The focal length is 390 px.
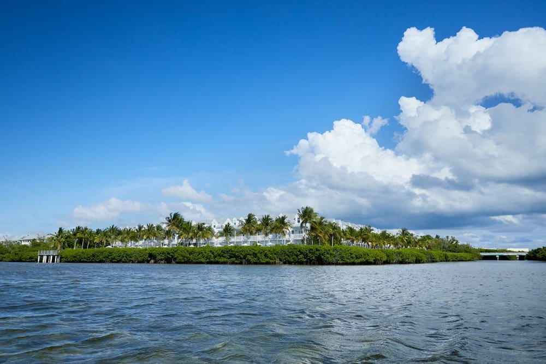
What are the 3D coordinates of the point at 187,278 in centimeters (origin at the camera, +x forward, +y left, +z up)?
(4312, 945, -1056)

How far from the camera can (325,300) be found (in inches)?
862

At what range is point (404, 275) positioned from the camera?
5122cm

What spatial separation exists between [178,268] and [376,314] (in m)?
58.6

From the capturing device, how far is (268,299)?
22469 millimetres

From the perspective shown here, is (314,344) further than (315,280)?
No

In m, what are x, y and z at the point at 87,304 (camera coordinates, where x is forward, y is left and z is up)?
(20.25, 9.59, -6.31)

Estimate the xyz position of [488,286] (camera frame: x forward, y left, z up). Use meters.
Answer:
(34.78, -19.09, -9.24)

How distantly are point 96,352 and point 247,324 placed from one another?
5.65 metres

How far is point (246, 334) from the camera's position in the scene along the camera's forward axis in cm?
1280

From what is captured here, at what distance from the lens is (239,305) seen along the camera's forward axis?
790 inches

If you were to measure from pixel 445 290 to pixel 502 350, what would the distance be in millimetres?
20277

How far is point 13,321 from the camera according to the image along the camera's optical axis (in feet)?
48.9

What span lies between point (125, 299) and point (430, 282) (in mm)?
29712

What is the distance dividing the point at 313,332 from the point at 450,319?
6824 mm

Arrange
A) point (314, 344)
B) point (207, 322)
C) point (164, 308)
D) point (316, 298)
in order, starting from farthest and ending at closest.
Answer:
point (316, 298), point (164, 308), point (207, 322), point (314, 344)

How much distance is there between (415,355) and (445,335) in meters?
3.37

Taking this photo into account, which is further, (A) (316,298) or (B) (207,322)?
(A) (316,298)

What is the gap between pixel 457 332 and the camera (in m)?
13.6

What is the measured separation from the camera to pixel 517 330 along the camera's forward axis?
14.1m

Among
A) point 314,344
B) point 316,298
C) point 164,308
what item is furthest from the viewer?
point 316,298

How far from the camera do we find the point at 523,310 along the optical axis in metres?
19.2

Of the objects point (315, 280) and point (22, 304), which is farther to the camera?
point (315, 280)
